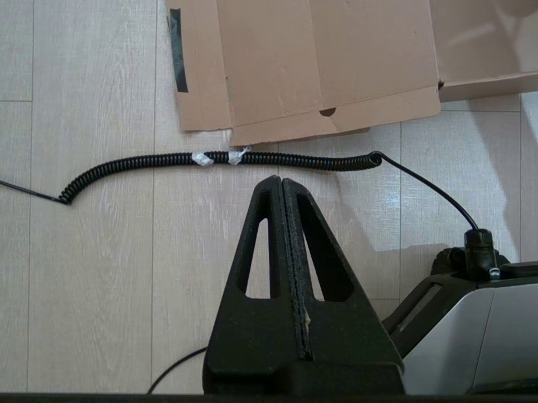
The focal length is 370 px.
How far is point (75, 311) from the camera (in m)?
0.607
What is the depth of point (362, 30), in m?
0.521
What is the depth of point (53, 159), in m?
0.605
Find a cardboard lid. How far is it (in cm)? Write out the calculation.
Pixel: (307, 67)
Endpoints: (175, 71), (436, 71)
Span in the image = 436 − 175 = 261 px
True span ≈ 39.4 cm
Distance = focal length × true span / span in the image = 370 × 39.4 / 261 = 55.9 cm
